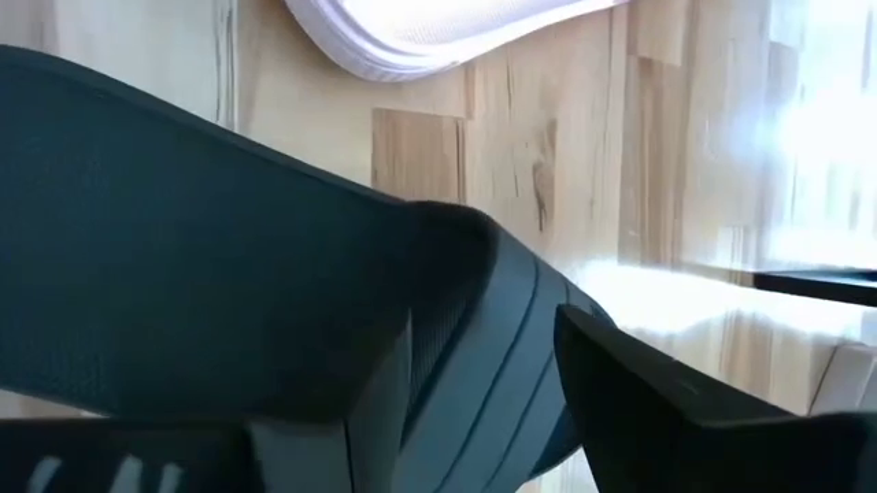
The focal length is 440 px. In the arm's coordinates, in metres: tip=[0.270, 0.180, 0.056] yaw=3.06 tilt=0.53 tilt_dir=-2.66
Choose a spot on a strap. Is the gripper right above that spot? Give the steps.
Strap: pixel (466, 341)
Spot straight below the gripper: (442, 301)
Gap right in the picture ~ 0.003 m
Gap up in the picture ~ -0.010 m
Picture right, in the arm's axes = (cos(yaw), sin(yaw)) = (cos(3.06), sin(3.06)) = (-0.997, 0.082)
Picture up, in the arm's axes = (-sin(yaw), cos(yaw)) = (-0.082, -0.997)
Move = gap right * picture right + gap up * picture up = 0.003 * (-0.997, 0.082) + (-0.010) * (-0.082, -0.997) = (-0.002, 0.010) m
Target = tip + move = (0.270, 0.180) + (-0.002, 0.010) = (0.268, 0.190) m
Distance to move = sqrt((-0.002)**2 + 0.010**2) = 0.010 m
Lined up (within 0.02 m)? 0.010 < 0.02, so yes
